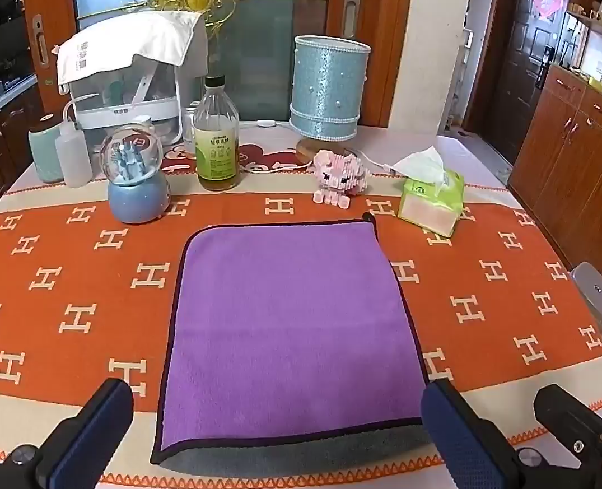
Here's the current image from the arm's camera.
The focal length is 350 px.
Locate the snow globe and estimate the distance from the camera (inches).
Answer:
(137, 179), 18.1 inches
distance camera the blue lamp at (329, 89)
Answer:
21.9 inches
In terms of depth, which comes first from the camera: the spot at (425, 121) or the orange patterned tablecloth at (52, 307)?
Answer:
The orange patterned tablecloth at (52, 307)
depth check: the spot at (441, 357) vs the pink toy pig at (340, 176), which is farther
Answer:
The pink toy pig at (340, 176)
